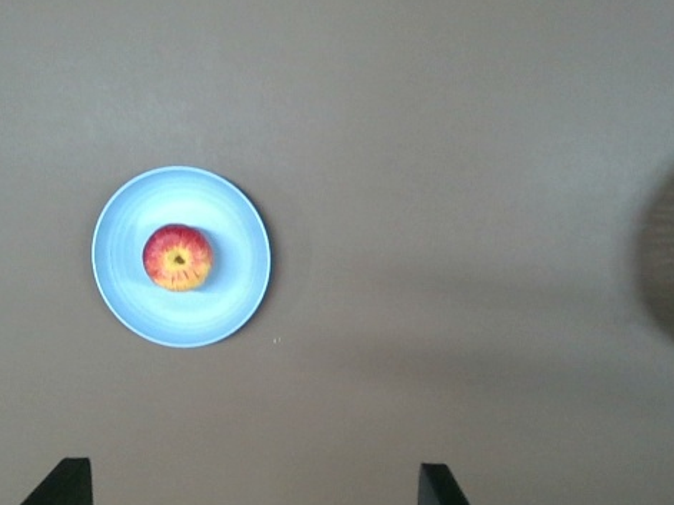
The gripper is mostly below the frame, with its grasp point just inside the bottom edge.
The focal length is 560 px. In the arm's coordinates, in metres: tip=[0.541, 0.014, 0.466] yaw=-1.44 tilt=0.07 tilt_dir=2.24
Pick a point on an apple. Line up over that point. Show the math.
Apple: at (176, 251)
Spot straight below the gripper: (306, 290)
Offset right in the picture ≈ -0.126 m
Offset up in the picture ≈ 0.051 m
Picture right, in the arm's axes = (cos(yaw), sin(yaw)) = (cos(-1.44), sin(-1.44)) = (0.130, -0.991)
Picture up, in the arm's axes = (-sin(yaw), cos(yaw)) = (0.991, 0.130)
Move = offset right × picture right + offset up × picture up = -0.126 × (0.130, -0.991) + 0.051 × (0.991, 0.130) = (0.034, 0.131) m
Target = tip + move = (0.541, 0.014) + (0.034, 0.131) = (0.575, 0.145) m
Length of the move = √(0.034² + 0.131²) = 0.135 m
Lined up before moving (within 0.02 m)? 0.135 ≥ 0.02, so no
